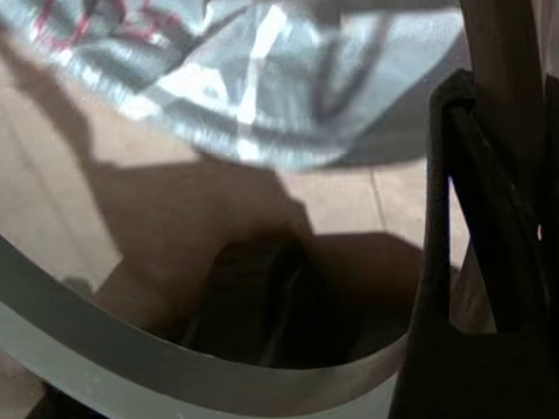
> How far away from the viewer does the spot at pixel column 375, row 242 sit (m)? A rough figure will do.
0.70 metres.
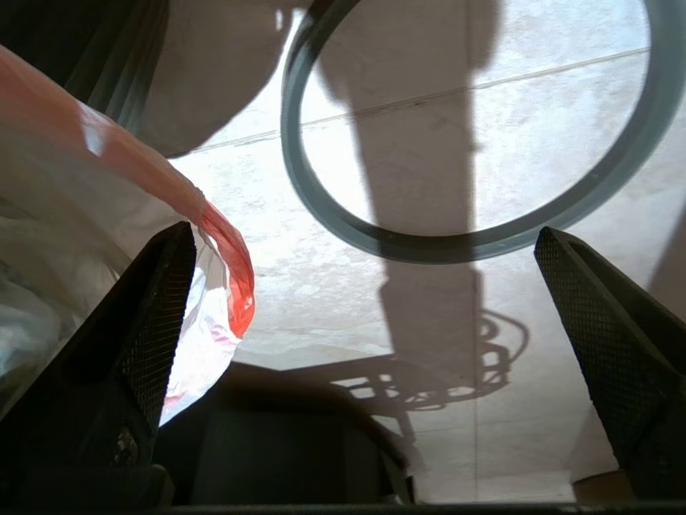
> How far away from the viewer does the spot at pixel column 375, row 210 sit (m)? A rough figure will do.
0.38 metres.
